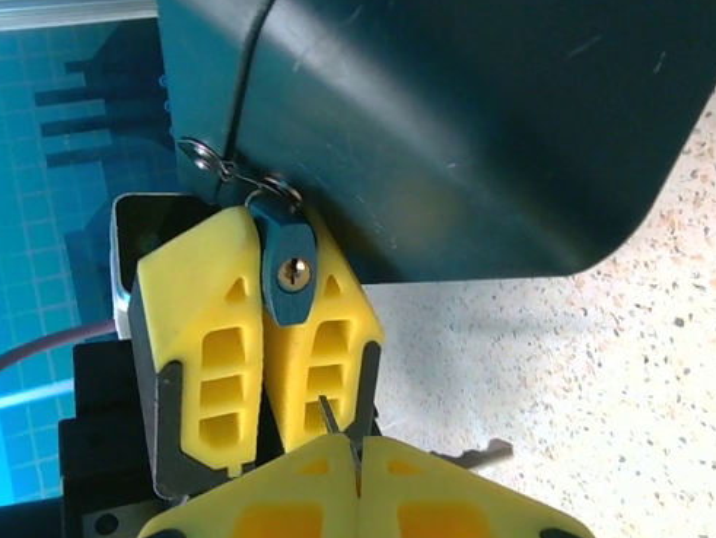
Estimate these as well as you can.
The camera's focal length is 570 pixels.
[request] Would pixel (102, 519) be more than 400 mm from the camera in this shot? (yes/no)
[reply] no
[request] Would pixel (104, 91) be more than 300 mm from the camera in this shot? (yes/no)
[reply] yes
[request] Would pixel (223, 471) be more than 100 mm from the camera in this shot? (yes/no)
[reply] yes
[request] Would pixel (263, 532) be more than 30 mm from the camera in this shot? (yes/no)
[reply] yes
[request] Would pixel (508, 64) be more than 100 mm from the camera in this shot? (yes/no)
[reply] no
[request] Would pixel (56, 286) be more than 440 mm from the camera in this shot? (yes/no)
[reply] yes
